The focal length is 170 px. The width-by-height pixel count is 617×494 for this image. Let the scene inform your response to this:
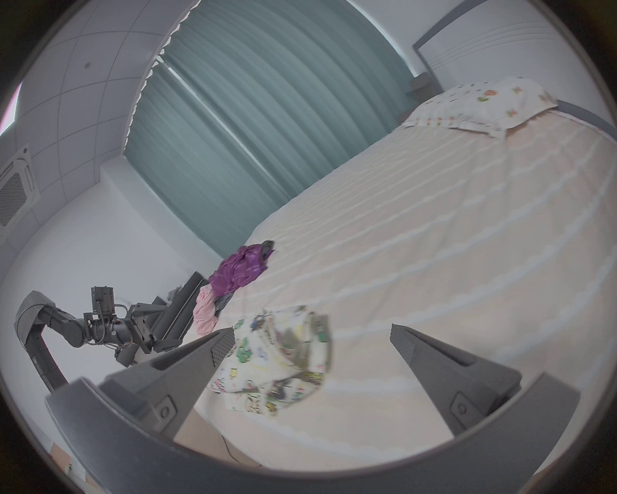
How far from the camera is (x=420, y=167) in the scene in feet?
1.297

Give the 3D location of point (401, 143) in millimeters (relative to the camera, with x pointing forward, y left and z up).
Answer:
(640, -436, 486)

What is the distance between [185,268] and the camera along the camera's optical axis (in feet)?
7.012

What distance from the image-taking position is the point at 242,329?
0.329m

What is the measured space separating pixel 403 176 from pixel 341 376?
1.672ft

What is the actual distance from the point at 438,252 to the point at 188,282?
8.716 feet

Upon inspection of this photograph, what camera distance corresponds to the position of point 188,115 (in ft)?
4.079

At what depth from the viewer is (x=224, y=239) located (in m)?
2.264

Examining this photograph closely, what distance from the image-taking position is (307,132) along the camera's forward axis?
1.293 m

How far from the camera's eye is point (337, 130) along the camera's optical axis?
124.4 centimetres

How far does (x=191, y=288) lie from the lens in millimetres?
2010

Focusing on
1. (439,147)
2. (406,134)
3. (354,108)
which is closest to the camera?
(439,147)

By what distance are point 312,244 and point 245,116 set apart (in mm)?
1533

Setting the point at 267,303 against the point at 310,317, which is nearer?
the point at 310,317

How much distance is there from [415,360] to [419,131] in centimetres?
92.9

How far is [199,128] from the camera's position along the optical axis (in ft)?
4.377

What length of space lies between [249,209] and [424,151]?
71.39 inches

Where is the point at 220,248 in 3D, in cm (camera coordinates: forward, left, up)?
(240.5, 135.4, -1.9)

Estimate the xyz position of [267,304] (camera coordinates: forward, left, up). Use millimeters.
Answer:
(436, 111, -155)

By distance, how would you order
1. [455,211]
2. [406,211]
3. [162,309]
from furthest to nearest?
[162,309]
[406,211]
[455,211]

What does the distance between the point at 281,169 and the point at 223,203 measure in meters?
0.883

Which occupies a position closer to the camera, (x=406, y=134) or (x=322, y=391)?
(x=322, y=391)
